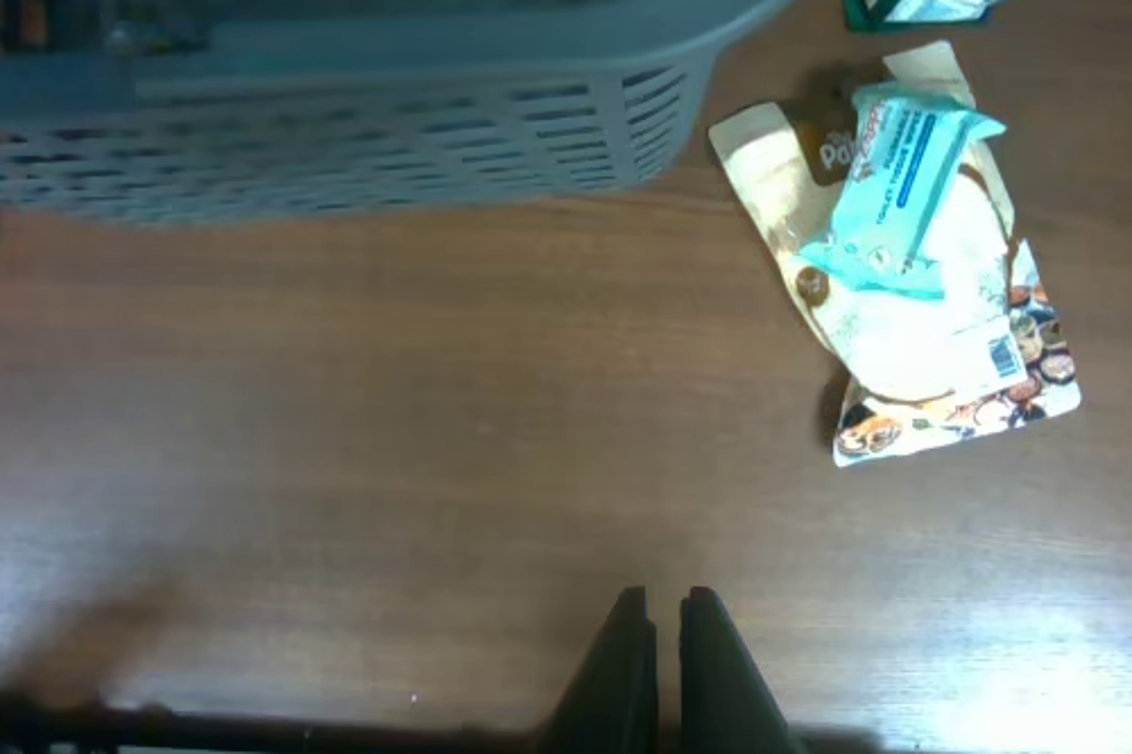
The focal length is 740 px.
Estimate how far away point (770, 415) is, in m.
0.434
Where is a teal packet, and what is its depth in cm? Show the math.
Location: (918, 130)
Edges: (867, 289), (934, 96)
Span in the image = √((934 - 867)² + (289 - 96)²) = 204 px
True span ≈ 10.5 cm
Depth = focal length × true span / span in the image = 740 × 10.5 / 204 = 38.1 cm
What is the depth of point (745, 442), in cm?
43.3
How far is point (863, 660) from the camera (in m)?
0.424
